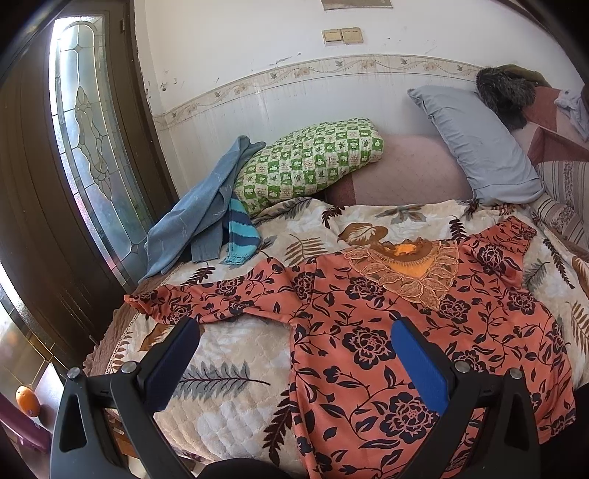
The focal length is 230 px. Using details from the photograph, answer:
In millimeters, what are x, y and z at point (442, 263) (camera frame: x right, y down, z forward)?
(322, 20, 414)

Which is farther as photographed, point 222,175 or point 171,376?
point 222,175

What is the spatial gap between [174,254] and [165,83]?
1.080 metres

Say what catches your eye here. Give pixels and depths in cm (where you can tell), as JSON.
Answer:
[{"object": "grey pillow", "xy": [474, 144]}, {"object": "orange floral blouse", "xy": [374, 316], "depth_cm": 35.6}, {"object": "leaf-print bedspread", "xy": [227, 371], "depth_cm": 31.6}, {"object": "embroidered neckline", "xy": [405, 272], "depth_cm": 42.8}, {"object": "blue garment", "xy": [199, 206], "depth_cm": 61.1}, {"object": "green checked pillow", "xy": [310, 162], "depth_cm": 66.7}]

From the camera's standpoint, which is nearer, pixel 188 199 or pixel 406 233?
pixel 406 233

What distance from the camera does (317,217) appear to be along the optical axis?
2.174ft

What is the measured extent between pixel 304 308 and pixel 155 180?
1111 millimetres

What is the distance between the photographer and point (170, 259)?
606 millimetres

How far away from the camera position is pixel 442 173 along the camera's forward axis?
2.102 feet

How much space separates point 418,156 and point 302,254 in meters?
0.558

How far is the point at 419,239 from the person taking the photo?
494 mm

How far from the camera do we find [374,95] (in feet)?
2.565

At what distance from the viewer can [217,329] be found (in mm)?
391

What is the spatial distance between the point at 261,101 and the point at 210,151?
39.4 centimetres

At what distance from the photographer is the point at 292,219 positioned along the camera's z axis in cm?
70.1

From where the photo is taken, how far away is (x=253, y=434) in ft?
0.747

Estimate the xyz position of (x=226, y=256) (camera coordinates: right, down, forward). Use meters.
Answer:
(-0.189, 0.008, 0.616)

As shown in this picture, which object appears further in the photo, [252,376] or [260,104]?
[260,104]
